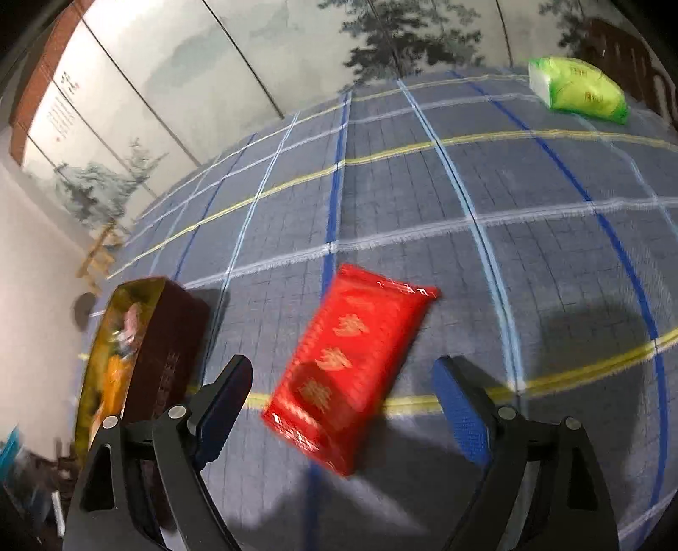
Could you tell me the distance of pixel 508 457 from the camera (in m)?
0.05

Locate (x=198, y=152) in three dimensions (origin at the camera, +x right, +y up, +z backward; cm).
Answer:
(-66.7, 64.0, -98.5)

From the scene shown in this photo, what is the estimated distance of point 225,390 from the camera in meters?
0.08

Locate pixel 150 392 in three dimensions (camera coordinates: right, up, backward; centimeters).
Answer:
(-14.1, -7.8, -14.5)

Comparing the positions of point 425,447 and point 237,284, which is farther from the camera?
point 237,284

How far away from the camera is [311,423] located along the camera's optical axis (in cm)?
11.5

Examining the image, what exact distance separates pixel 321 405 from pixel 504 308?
0.10m

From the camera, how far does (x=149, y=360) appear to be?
149 millimetres

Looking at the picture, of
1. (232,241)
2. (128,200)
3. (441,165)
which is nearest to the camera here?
(441,165)

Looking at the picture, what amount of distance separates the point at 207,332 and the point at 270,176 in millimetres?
205

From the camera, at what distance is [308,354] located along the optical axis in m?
0.14

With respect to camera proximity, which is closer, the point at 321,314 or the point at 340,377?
the point at 340,377

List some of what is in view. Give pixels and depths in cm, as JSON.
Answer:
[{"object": "red packet", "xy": [351, 360], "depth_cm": 12.4}]

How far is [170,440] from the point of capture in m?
0.05

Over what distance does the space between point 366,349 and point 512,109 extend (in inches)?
12.38

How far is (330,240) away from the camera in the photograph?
0.631 ft

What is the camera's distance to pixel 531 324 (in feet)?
0.35

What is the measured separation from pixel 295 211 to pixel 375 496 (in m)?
0.23
